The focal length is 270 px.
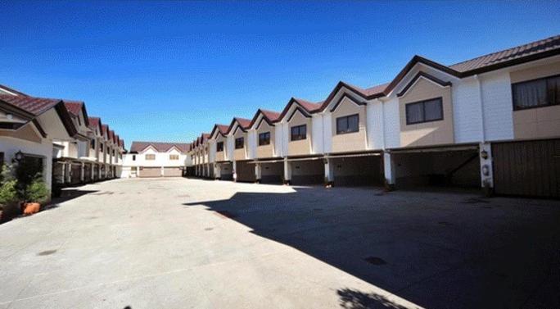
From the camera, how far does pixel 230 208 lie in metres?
12.5

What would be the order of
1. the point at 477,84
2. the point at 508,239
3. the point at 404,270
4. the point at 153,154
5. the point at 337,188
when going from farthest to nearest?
1. the point at 153,154
2. the point at 337,188
3. the point at 477,84
4. the point at 508,239
5. the point at 404,270

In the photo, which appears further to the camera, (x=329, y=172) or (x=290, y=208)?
(x=329, y=172)

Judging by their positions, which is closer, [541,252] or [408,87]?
[541,252]

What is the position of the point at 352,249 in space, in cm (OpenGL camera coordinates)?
(165, -217, -605)

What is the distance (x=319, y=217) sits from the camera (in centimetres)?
975

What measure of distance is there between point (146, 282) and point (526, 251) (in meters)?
7.59

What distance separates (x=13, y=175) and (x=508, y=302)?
16.9 metres

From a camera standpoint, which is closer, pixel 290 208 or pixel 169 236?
pixel 169 236

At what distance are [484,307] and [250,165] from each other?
3397 cm

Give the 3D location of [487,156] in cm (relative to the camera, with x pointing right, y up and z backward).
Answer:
(1125, -9, -1438)

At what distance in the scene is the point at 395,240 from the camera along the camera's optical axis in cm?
665

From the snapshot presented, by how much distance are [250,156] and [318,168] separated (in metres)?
8.62

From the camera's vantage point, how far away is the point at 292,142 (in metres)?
26.0

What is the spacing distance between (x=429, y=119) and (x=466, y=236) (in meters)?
11.5

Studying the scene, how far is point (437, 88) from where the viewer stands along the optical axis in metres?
16.0

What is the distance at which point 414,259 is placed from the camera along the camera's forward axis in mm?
5324

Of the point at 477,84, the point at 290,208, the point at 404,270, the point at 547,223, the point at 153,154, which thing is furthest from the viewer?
the point at 153,154

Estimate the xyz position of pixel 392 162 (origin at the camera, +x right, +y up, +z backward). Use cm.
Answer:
(803, -58, -1892)

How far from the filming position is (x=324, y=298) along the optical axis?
152 inches

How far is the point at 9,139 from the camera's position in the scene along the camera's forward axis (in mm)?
11398

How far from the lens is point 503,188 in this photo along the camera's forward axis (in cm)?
1416

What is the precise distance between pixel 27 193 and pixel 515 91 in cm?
2407
